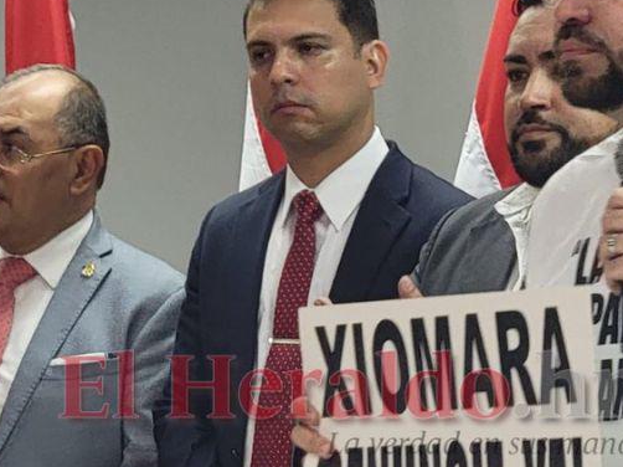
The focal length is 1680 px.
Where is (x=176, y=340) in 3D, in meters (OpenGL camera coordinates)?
(-0.32, -0.26, -4.04)

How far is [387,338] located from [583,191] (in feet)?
1.82

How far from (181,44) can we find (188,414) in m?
0.92

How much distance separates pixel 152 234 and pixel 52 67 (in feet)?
1.69

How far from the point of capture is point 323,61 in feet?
13.0

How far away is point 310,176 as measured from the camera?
396 cm

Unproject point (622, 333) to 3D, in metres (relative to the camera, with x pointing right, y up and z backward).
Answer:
(0.63, -0.20, -3.39)

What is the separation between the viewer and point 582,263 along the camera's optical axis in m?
3.47

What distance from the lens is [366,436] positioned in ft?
12.2

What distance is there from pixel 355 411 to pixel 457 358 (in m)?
0.28

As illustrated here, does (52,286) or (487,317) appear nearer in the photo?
(487,317)

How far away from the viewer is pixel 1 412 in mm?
4152

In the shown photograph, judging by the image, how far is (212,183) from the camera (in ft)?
13.6

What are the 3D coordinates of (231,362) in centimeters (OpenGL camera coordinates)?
(-19, -30, -395)

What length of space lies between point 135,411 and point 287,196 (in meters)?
0.63

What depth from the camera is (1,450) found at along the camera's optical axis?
4.13 metres

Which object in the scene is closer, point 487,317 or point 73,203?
point 487,317

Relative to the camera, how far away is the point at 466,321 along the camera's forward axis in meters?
3.62

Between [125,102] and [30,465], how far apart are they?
92cm

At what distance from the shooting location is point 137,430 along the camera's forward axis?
13.3 ft
